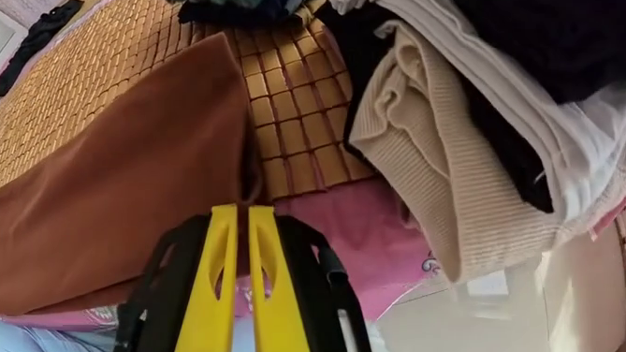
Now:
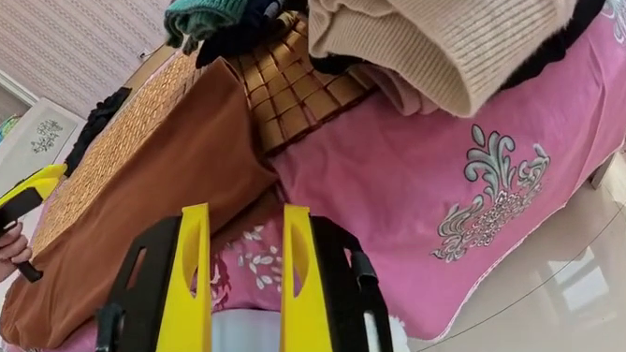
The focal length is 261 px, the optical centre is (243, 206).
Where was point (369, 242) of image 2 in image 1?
hidden
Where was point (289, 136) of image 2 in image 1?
[295, 189]
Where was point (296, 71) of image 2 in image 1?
[307, 99]
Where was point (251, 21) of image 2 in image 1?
[268, 10]
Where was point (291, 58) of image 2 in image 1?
[303, 75]
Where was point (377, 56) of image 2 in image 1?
[407, 197]
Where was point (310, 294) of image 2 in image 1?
moved
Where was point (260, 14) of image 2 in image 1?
[281, 5]
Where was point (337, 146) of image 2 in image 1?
[338, 222]
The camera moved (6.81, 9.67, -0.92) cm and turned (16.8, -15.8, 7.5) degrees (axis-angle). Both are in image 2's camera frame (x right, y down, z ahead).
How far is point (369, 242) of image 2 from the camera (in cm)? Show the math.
Same point in image 1: hidden, so can't triangulate
Depth by eye: about 17.1 cm
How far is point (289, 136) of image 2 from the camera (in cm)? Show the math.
Same point in image 1: (295, 189)
Lens distortion: small
Corrected for the turn = (295, 189) rotated by (-16.8, 15.8, -7.5) degrees = (381, 256)
Shift in y = 256 - 136 = 120 px
Pixels from centre = 256 - 206 = 50 px
Depth = (focal length * move down - pixels from centre * move ahead) / shift = (261 * 9.67 - 50 * (-0.92)) / 120 = (2523.87 - (-46)) / 120 = 2569.87 / 120 = 21.4 cm
